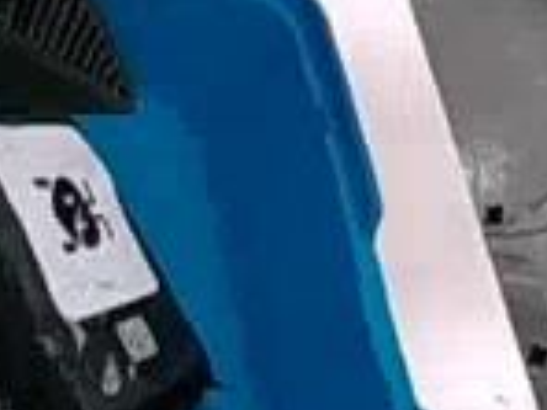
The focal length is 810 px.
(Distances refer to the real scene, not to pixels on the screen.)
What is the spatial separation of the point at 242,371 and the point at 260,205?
72mm

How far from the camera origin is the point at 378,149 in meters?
0.482

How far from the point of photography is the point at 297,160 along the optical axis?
0.343 m

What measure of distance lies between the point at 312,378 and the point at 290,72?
133 mm

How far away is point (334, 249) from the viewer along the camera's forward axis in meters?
0.319

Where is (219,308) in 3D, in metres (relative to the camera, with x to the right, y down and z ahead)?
(-0.021, 0.044, 0.343)

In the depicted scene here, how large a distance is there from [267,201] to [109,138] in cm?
7.0

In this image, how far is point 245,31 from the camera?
14.39 inches

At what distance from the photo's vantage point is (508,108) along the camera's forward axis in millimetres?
2413

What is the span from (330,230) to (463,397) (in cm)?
15.8

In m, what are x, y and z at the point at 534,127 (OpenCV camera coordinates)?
(0.821, -0.247, 2.469)

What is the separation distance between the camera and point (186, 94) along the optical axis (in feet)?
1.256

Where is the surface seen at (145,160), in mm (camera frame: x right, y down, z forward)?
(-52, -18, 361)

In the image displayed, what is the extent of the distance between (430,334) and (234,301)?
13.2 centimetres

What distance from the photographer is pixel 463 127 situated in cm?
219.7

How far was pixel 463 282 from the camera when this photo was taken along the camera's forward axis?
471 mm

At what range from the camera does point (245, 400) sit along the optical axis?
0.327m

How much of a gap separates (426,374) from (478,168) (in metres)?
1.803
